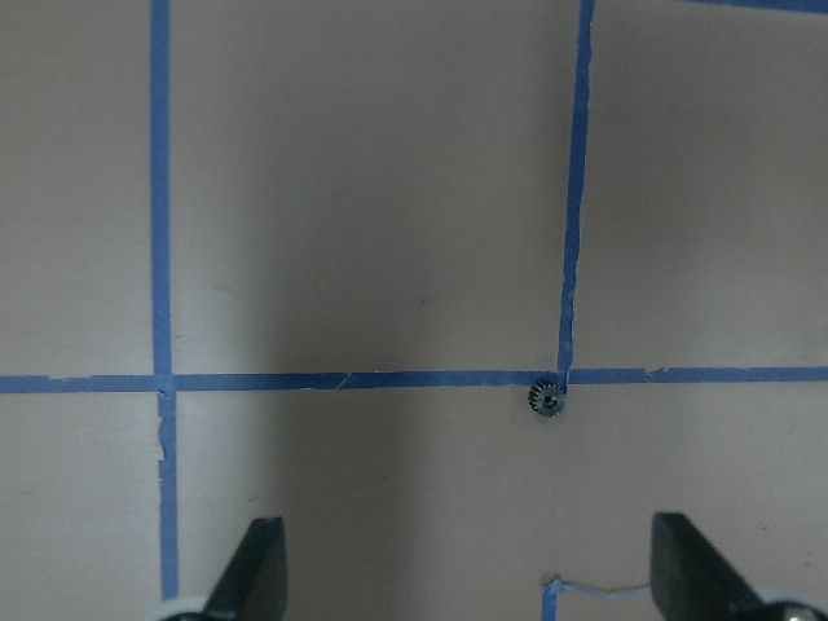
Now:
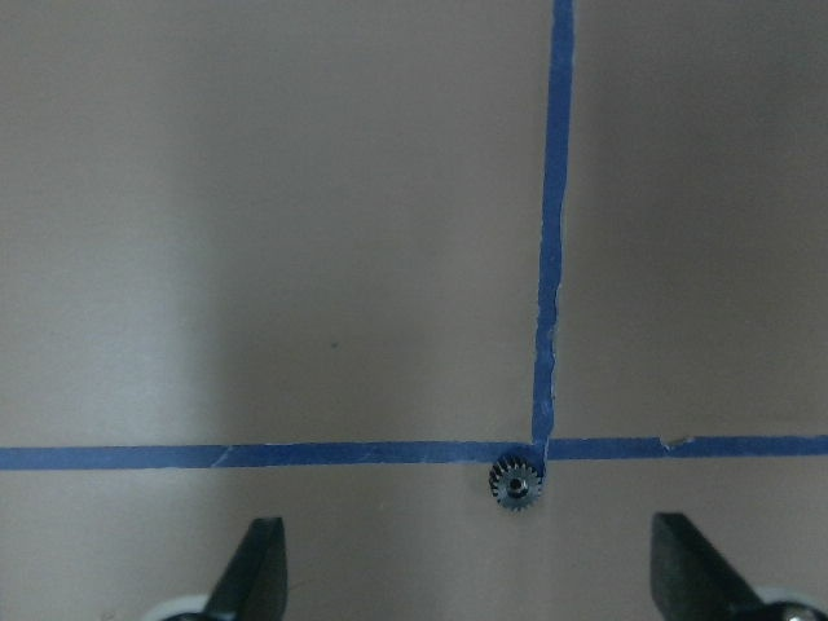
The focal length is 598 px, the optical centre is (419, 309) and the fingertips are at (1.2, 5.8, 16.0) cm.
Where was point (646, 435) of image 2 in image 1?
[635, 366]
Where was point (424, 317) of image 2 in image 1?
[484, 282]
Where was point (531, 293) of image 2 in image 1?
[557, 266]
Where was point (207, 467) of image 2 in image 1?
[333, 388]
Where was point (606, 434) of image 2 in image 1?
[608, 365]
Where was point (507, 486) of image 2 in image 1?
[543, 400]
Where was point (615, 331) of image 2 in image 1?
[615, 293]
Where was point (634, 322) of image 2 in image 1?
[628, 287]
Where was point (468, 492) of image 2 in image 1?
[514, 406]
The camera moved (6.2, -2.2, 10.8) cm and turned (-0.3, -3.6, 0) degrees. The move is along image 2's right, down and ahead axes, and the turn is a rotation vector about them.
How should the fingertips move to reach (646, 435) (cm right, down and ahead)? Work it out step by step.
Match in image 1: (635, 366)
Lens distortion: small
With the camera's turn undone = (635, 366) rotated by (0.3, 3.6, 0) degrees = (678, 364)
Parallax in y = 364 - 435 = -71 px
Pixels from centre = 364 - 309 = 55 px
Depth = (focal length · move down - pixels from centre · move ahead) / parallax = (598 · (-2.2) - 55 · 10.8) / (-71) = (-1315.6 - 594) / (-71) = -1909.6 / (-71) = 26.9 cm
Right of the camera = (x - centre x) · depth / focal length = (646 - 419) · 26.9 / 598 = 10.2 cm
Down from the camera = (y - centre y) · depth / focal length = (435 - 309) · 26.9 / 598 = 5.7 cm
From the fingertips = (right, down, depth) - fingertips = (10.2, 5.7, 26.9) - (1.2, 5.8, 16.0) = (9.0, -0.1, 10.9) cm
Between the fingers? no
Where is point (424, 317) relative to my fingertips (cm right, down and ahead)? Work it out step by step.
Match in image 1: (484, 282)
Lens distortion: small
With the camera's turn undone = (484, 282) rotated by (0.3, 3.6, 0) degrees = (522, 279)
Parallax in x = 522 - 424 = 98 px
Pixels from centre = 522 - 419 = 103 px
Depth = (focal length · move right - pixels from centre · move ahead) / parallax = (598 · 6.2 - 103 · 10.8) / 98 = (3707.6 - 1112.4) / 98 = 2595.2 / 98 = 26.5 cm
Right of the camera = (x - centre x) · depth / focal length = (424 - 419) · 26.5 / 598 = 0.2 cm
Down from the camera = (y - centre y) · depth / focal length = (317 - 309) · 26.5 / 598 = 0.4 cm
From the fingertips = (right, down, depth) - fingertips = (0.2, 0.4, 26.5) - (1.2, 5.8, 16.0) = (-1.0, -5.4, 10.5) cm
Between the fingers? no
